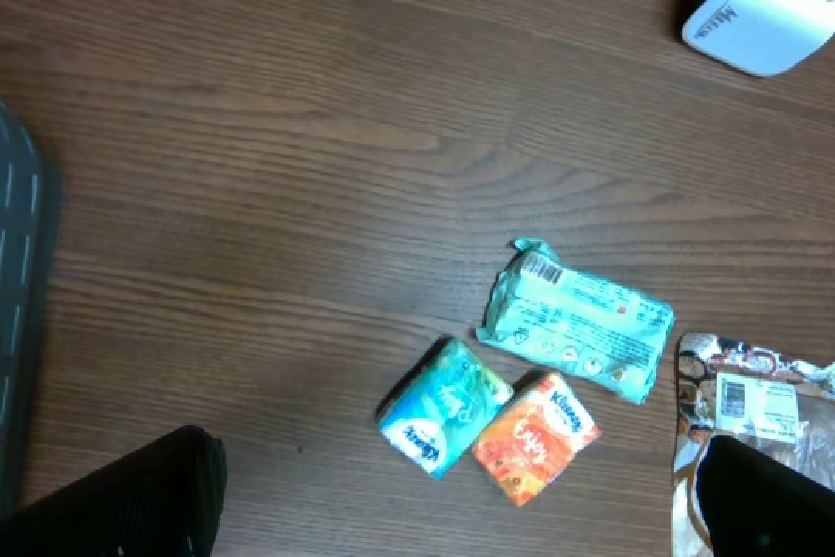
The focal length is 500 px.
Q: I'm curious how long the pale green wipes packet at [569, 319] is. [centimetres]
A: 11.9 cm
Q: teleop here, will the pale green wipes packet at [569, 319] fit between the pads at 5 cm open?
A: nope
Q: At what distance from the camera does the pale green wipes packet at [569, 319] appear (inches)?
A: 13.0 in
